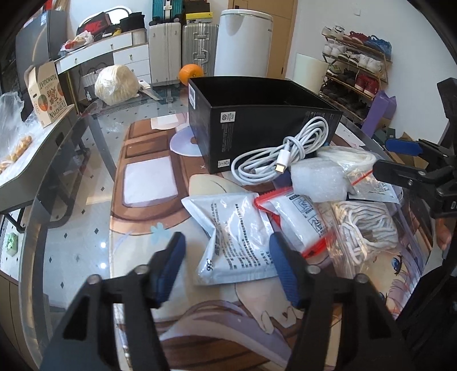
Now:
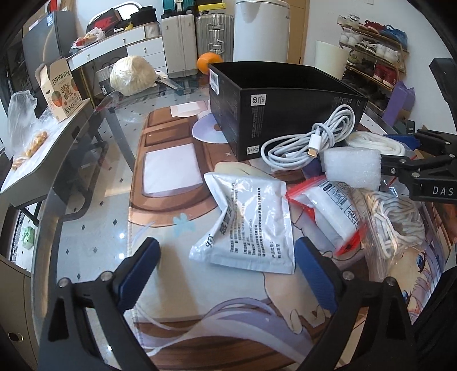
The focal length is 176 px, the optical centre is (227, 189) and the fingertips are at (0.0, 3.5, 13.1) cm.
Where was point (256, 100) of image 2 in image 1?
[226, 117]
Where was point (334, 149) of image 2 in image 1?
[302, 163]
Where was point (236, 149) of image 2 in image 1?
[208, 163]
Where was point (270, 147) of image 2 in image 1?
[240, 162]
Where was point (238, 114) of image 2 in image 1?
[208, 130]
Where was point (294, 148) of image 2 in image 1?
[264, 162]
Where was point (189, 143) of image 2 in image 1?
[166, 156]
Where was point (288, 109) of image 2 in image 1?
[258, 125]
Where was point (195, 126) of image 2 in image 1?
[173, 139]
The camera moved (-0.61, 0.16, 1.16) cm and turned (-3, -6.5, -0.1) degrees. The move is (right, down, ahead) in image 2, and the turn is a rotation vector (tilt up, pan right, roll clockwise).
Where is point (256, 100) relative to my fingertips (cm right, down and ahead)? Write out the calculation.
In image 1: (226, 117)
Lens distortion: large, but it mostly cancels out here
Corrected for the turn = (226, 117) rotated by (3, 6.5, 0.1) degrees = (246, 106)
Shift in x = 246 - 256 = -10 px
Pixels from centre = 246 - 227 = 19 px
Depth = (focal length * move right - pixels from centre * move ahead) / shift = (176 * (-0.61) - 19 * 1.16) / (-10) = (-107.36 - 22.04) / (-10) = -129.4 / (-10) = 12.9 cm
Right of the camera: about 2.4 cm
Down from the camera: about -7.3 cm
From the fingertips = (right, down, depth) - fingertips = (2.4, -7.3, 12.9) - (0.0, 3.5, 13.1) = (2.4, -10.8, -0.2) cm
Between the fingers? no
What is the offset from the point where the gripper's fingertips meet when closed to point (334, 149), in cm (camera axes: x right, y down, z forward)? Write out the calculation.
In image 1: (302, 163)
Lens distortion: too large to triangulate
Estimated depth: about 11.1 cm
Right of the camera: about 7.9 cm
Down from the camera: about -3.0 cm
From the fingertips = (right, down, depth) - fingertips = (7.9, -3.0, 11.1) - (0.0, 3.5, 13.1) = (7.9, -6.5, -2.0) cm
Between the fingers? no
